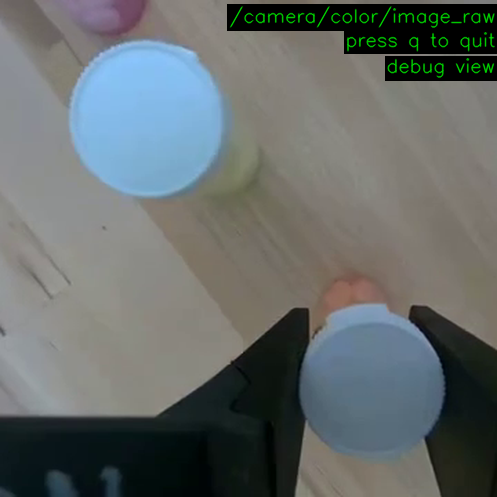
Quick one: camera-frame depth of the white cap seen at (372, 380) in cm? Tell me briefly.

Approximately 8.0 cm.

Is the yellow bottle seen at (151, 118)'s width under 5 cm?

yes

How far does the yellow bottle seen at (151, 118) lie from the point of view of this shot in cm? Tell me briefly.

Estimated at 7.6 cm.

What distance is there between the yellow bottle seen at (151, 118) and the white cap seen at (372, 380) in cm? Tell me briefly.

roughly 6.0 cm

